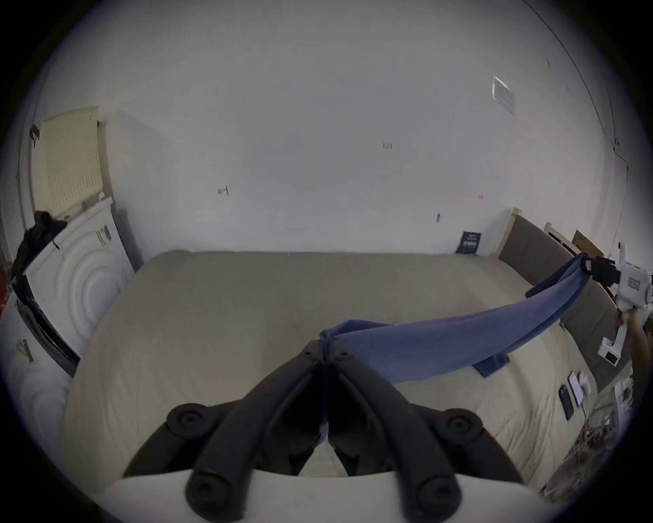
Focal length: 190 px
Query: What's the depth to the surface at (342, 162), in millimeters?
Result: 664
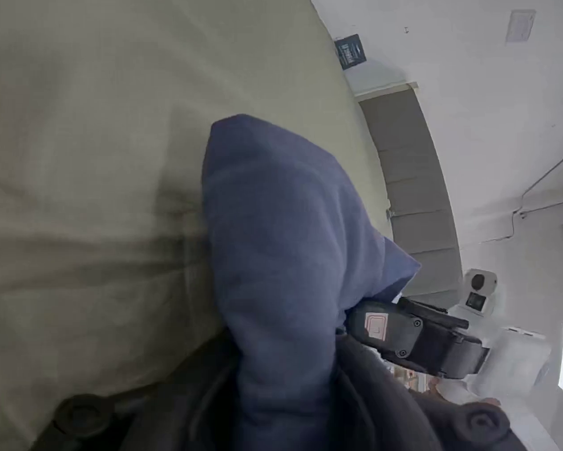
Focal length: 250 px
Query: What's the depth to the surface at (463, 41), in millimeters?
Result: 755
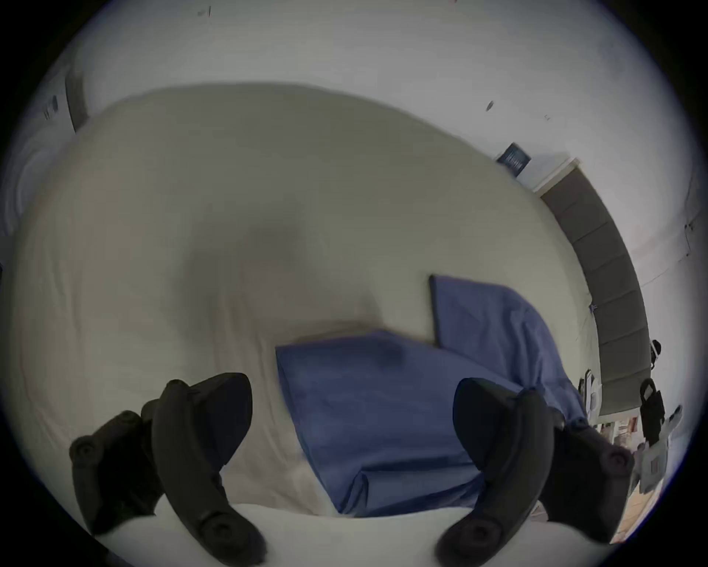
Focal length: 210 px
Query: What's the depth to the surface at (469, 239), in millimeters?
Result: 301
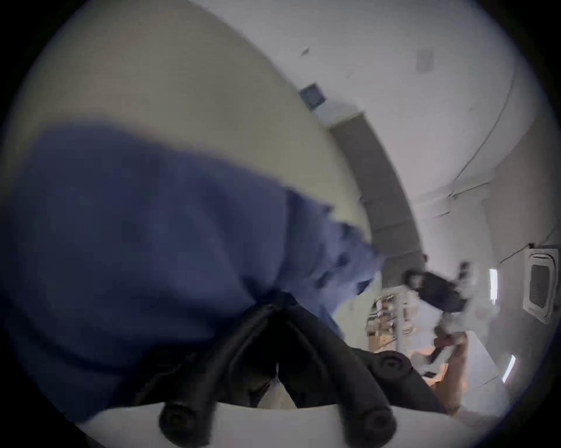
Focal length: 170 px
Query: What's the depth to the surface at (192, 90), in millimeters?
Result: 106
